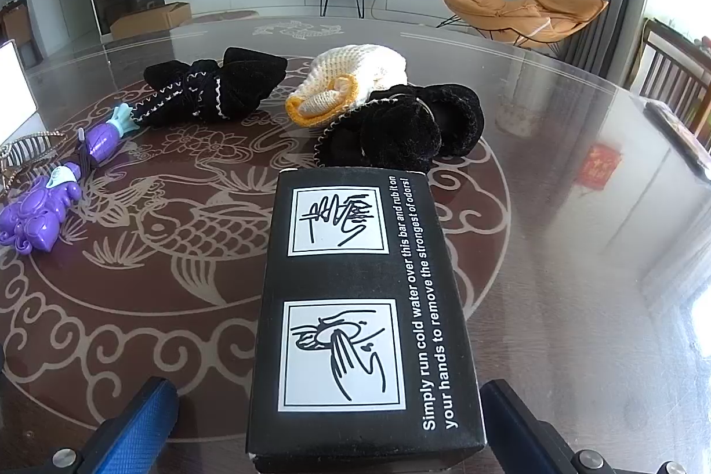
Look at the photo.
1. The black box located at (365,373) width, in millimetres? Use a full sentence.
The black box located at (365,373) measures 58 mm across.
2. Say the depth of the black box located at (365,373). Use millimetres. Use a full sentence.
The z-distance from the camera to the black box located at (365,373) is 87 mm.
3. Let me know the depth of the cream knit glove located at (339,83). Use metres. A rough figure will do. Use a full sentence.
Along the camera's viewing axis, the cream knit glove located at (339,83) is 0.17 m out.
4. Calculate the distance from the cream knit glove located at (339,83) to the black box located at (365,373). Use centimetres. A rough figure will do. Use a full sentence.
The distance of the cream knit glove located at (339,83) from the black box located at (365,373) is about 15 cm.
